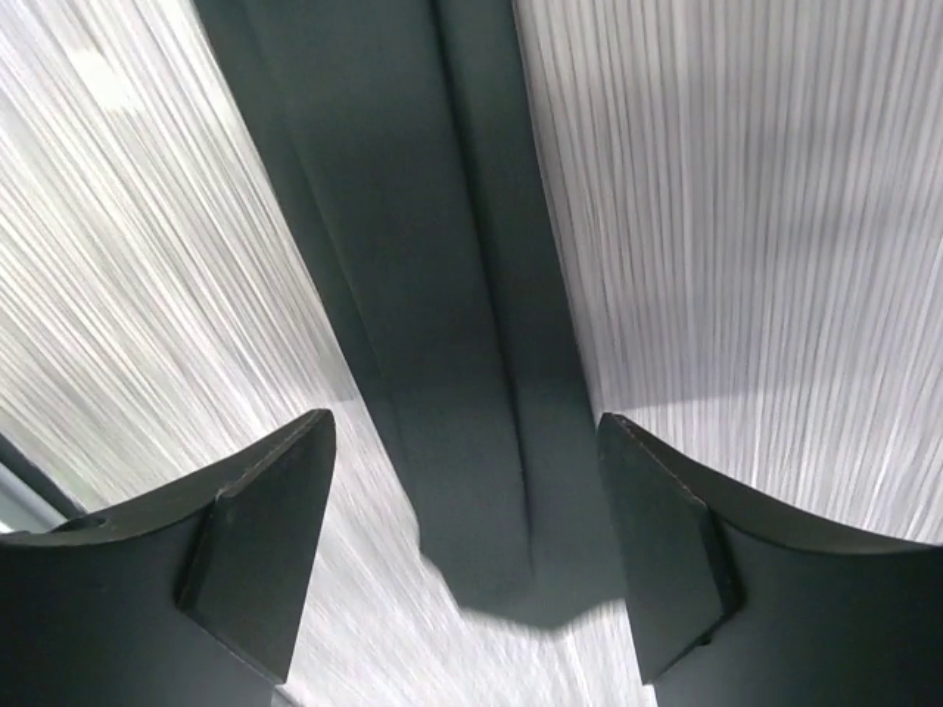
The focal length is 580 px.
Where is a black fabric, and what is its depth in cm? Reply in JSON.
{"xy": [385, 106], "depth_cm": 11.1}
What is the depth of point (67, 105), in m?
0.113
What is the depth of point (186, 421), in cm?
17.2
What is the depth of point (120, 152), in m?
0.119
